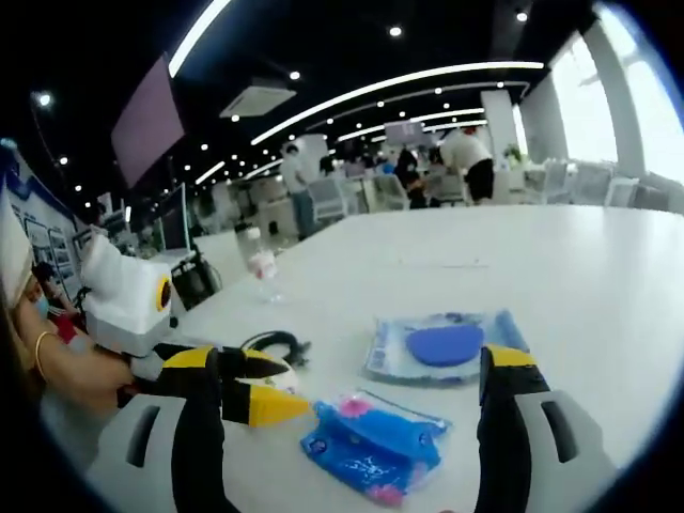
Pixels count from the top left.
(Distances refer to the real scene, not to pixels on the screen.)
Let me check the distance from pixel column 271, row 271 to pixel column 252, row 100. 3.29 m
Along the viewing direction, how far away is pixel column 415, row 192? 2.46 m
Depth estimate for pixel column 252, row 100, please. 2.57 m
Depth of pixel column 222, row 302 from the viewer? 0.58 m
Which sits in front relative to the camera, pixel column 340, row 177 or pixel column 271, row 271? pixel column 271, row 271
From this vantage point, how far off is pixel column 421, row 76? 2.93 m
Please report the distance between the lens and pixel column 499, row 268. 0.41 m
